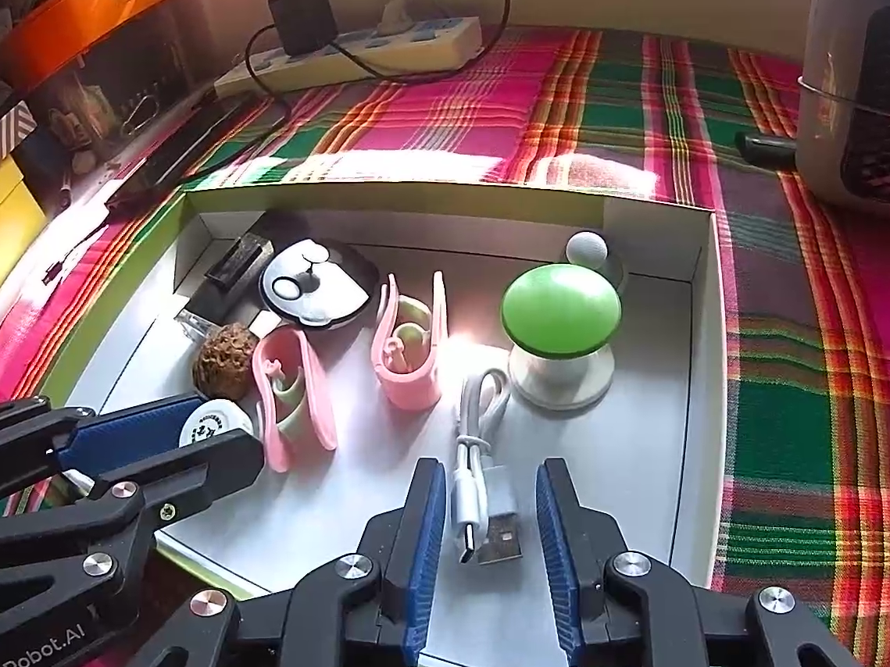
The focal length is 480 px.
Query: Split the photo with one vertical cut so the pink clip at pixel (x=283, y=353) and the power strip land in different parts: is the pink clip in the right or left part?
A: left B: right
Result: A
Query: If I tell a helper to swap the power strip with the pink clip, in which direction would they carry the power strip across the image, left or right?
A: right B: left
Result: B
Query: For a loop over y counting down from height-1 in top-left-origin pixel coordinates, which is reached first, the green disc or the power strip?
A: the green disc B: the power strip
Result: A
